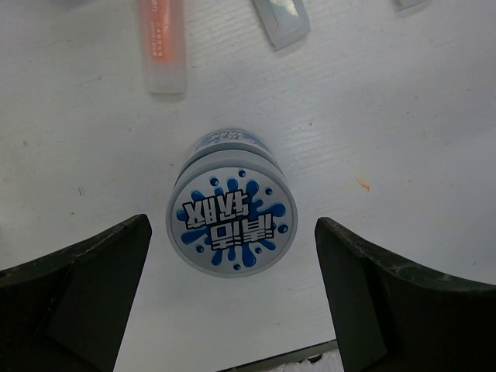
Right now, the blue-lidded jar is 0.5cm from the gripper tips.
